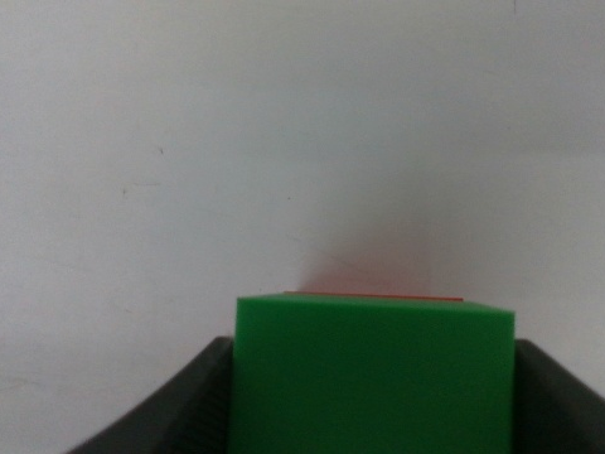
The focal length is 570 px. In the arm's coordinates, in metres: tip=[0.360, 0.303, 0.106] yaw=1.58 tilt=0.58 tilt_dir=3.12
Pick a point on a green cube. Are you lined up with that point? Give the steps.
Green cube: pixel (373, 377)
Spot straight below the gripper: (364, 383)
Gap right in the image ~ 0.001 m
Gap up in the image ~ 0.001 m
Image right, in the arm's axes = (cos(yaw), sin(yaw)) = (cos(1.58), sin(1.58)) = (-0.009, 1.000)
Image up, in the arm's axes = (-sin(yaw), cos(yaw)) = (-1.000, -0.009)
Move = gap right * image right + gap up * image up = 0.001 * (-0.009, 1.000) + 0.001 * (-1.000, -0.009) = (-0.001, 0.001) m
Goal = tip + move = (0.360, 0.303) + (-0.001, 0.001) = (0.359, 0.304) m
Length of the move = sqrt((-0.001)**2 + 0.001**2) = 0.001 m
Lined up (within 0.02 m)? 0.001 < 0.02, so yes
